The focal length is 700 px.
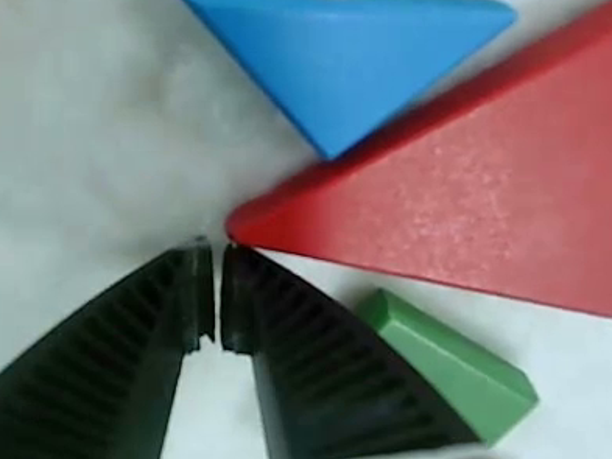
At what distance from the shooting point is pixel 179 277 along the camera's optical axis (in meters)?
0.112

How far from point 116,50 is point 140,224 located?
0.030 metres

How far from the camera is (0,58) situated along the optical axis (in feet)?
0.339

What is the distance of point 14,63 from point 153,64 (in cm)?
2.1

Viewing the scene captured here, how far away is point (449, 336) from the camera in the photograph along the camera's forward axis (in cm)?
13.0

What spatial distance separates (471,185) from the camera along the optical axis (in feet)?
0.366

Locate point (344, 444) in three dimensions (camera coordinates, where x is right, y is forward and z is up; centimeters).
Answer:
(0.5, 8.7, -2.6)

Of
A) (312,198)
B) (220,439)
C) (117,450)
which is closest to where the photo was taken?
(117,450)

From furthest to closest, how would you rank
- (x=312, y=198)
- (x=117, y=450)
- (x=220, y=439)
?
(x=220, y=439), (x=312, y=198), (x=117, y=450)

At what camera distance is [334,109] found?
103 mm

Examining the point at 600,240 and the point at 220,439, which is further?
the point at 220,439

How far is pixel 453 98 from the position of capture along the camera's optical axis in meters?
0.110

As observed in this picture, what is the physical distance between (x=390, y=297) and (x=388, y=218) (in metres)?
0.019

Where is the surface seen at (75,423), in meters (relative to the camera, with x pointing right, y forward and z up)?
(-0.029, 0.087, -0.024)

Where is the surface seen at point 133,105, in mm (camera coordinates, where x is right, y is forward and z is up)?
(-27, 109, 20)

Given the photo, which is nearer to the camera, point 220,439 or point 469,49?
point 469,49

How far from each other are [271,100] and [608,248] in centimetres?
6.1

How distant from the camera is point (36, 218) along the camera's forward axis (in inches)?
4.58

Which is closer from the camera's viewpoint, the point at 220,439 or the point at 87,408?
the point at 87,408

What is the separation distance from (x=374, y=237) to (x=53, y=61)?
5.7 cm

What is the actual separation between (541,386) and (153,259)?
0.262 ft

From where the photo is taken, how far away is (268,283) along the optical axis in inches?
4.48

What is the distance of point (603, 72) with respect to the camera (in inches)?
4.12
